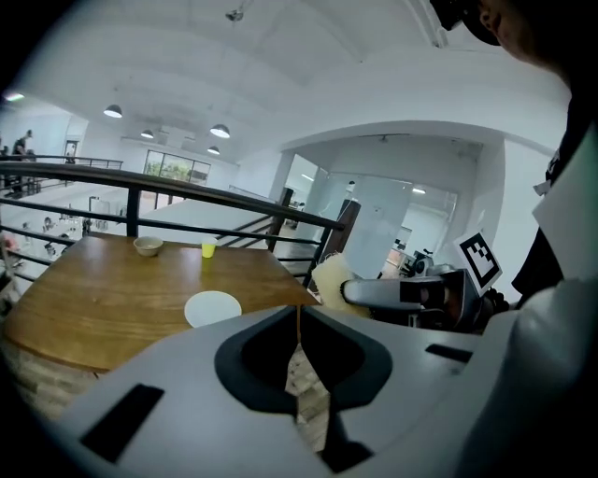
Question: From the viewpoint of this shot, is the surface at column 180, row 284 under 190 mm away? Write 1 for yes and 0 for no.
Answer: 0

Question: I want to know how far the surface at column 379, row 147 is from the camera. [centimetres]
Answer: ~261.9 cm.

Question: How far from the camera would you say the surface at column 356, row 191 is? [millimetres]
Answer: ~3618 mm.

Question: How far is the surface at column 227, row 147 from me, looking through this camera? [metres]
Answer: ~4.283 m.

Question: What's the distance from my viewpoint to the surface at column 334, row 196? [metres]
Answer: ~4.100 m.

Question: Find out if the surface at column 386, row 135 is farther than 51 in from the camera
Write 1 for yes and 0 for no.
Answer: 1

